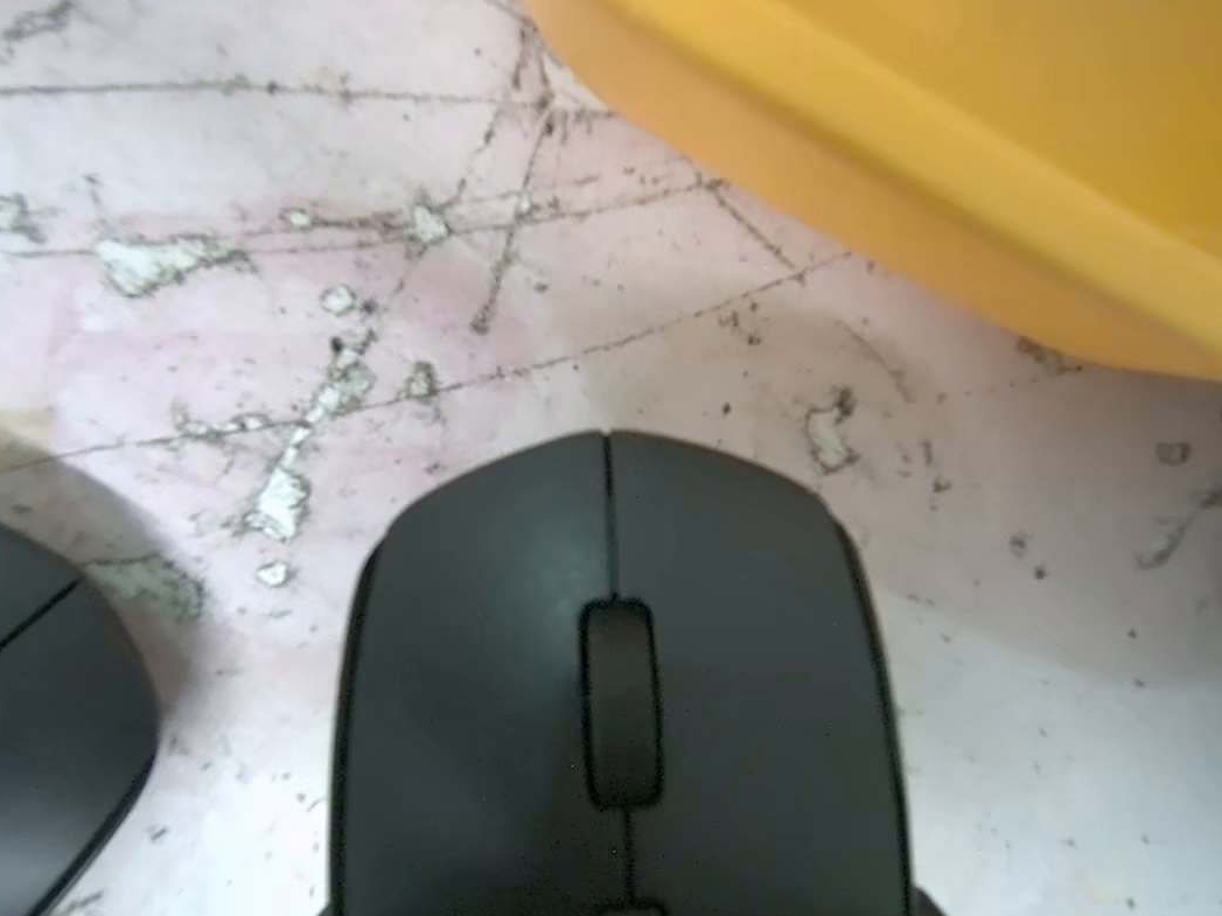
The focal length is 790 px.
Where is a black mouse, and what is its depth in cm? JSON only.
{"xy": [622, 808], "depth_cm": 7.4}
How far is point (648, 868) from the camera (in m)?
0.07
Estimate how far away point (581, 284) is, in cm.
12.3
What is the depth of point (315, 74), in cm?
11.5
